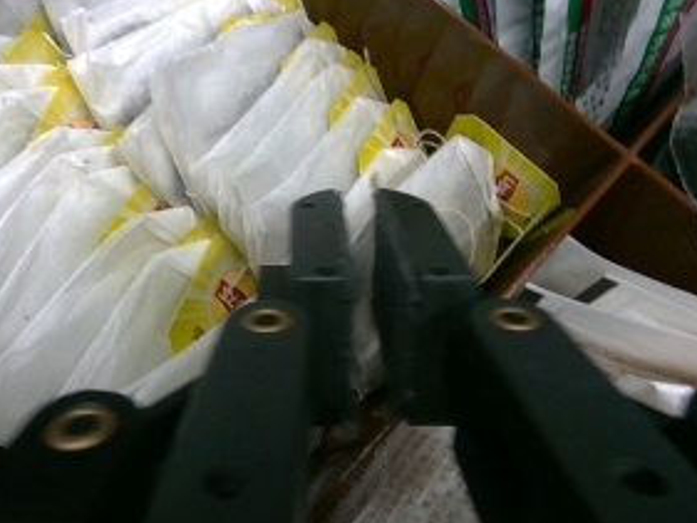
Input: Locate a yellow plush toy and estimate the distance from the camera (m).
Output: No yellow plush toy in view, so I can't say.
Input: From this vantage point, how far off is the white tea bags seen at x=43, y=214? Roughly is fine.
Output: Depth: 0.10 meters.
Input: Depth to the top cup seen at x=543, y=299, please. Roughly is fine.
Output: I can't see the top cup here.
